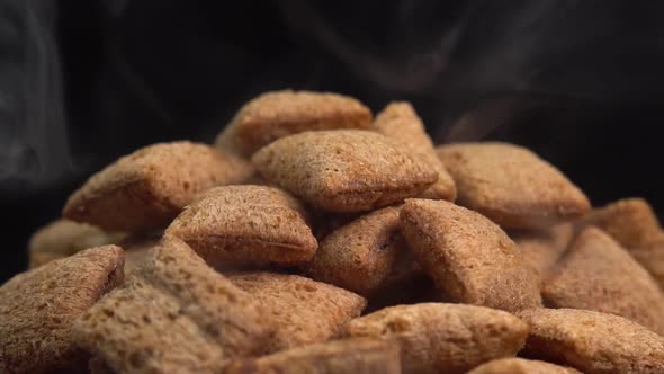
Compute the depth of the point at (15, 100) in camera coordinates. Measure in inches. 6.5
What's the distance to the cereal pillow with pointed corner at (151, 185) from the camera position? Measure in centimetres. 13.1
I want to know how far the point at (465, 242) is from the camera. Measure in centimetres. 11.9
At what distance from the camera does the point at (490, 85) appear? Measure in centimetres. 17.9
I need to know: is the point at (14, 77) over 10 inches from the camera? Nope
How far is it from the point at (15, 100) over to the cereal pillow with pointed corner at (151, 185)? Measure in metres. 0.044
